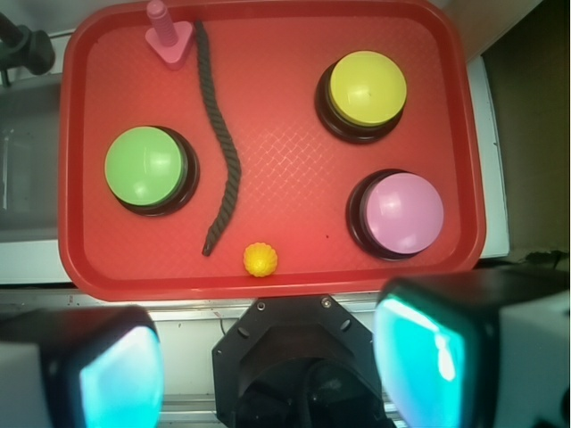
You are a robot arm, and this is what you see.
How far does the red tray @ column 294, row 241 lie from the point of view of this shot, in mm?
287 mm
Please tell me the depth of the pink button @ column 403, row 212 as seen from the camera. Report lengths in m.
0.251 m
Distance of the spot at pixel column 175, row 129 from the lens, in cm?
29.3 cm
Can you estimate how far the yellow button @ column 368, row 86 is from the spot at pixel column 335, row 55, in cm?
6.8 cm
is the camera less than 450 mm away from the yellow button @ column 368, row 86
yes
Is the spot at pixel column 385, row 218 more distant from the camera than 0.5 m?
no
